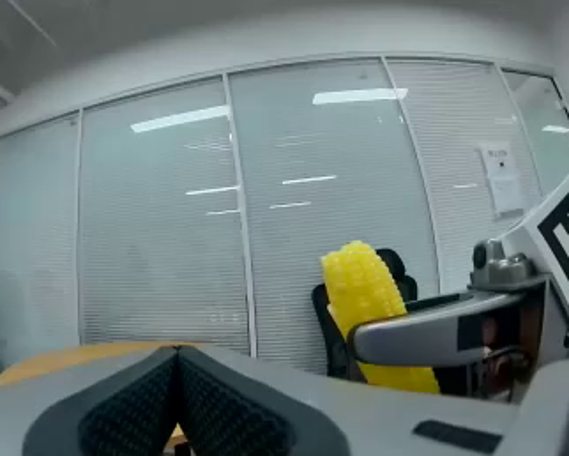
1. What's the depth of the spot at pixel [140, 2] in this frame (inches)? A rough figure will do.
Estimated at 63 inches.
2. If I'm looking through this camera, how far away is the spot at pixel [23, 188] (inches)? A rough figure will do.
The depth is 52 inches.
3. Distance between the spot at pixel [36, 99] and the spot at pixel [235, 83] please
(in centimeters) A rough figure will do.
~168 centimeters
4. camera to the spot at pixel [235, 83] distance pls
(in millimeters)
Somewhere near 1594 millimeters.
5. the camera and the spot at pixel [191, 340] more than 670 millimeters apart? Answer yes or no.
yes
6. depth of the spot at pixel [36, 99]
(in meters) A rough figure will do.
I'd estimate 1.38 meters.
